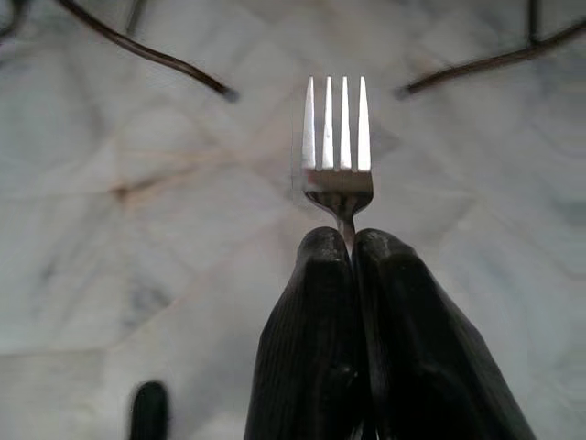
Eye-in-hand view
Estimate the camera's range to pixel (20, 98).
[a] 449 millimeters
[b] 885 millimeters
[b]

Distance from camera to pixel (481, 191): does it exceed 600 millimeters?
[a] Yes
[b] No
[a]

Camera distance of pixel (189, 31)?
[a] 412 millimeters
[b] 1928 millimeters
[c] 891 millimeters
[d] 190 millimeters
[c]

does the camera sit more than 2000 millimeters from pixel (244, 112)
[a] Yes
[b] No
[b]

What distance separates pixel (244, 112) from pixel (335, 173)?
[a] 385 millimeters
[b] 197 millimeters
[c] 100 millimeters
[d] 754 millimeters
[d]

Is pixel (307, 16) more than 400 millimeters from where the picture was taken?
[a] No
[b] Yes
[b]

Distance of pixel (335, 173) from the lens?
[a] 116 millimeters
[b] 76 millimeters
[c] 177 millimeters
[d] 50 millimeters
[a]

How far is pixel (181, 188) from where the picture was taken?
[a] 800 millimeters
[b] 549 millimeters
[a]

